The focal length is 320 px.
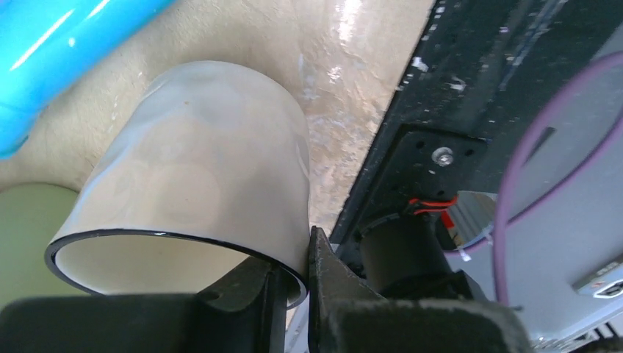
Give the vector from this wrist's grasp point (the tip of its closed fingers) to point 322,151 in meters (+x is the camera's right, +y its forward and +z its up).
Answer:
(0.012, 0.070, 0.043)

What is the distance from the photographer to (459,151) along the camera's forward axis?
22.4cm

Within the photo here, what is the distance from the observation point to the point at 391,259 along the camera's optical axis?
0.742ft

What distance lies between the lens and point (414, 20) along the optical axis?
16.6cm

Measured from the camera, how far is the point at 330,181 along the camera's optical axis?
0.239 m

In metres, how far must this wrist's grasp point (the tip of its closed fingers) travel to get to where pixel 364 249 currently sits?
0.124

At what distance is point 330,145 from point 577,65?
15.9 centimetres

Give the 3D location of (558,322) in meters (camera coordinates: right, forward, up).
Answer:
(0.383, 0.493, -0.226)

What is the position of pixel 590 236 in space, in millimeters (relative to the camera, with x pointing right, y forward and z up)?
(288, 328, -60)

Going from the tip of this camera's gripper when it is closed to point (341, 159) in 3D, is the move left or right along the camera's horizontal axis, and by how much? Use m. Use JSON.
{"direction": "right", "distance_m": 0.026}

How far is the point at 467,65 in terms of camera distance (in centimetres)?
18.5

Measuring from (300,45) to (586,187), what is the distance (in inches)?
10.96

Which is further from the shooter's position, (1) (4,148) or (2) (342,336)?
(1) (4,148)

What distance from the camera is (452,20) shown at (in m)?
0.167

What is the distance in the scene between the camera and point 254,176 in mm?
104

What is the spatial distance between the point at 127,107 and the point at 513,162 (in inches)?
10.21

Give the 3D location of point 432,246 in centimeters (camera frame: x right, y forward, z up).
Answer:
(8.3, 22.6, -4.8)

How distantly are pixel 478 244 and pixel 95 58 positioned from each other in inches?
13.05

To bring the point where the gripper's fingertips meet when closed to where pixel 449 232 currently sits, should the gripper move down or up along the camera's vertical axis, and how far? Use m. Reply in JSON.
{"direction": "down", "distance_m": 0.027}

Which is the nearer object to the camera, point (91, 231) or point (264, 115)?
point (91, 231)

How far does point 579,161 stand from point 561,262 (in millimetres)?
172

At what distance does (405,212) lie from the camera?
250 millimetres

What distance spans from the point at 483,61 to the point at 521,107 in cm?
4.9

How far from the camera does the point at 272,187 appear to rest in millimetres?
107

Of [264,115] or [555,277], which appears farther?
[555,277]

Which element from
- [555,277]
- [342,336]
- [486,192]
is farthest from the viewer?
[555,277]

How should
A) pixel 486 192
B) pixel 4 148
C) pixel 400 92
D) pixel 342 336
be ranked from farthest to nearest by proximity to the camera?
pixel 486 192
pixel 400 92
pixel 4 148
pixel 342 336
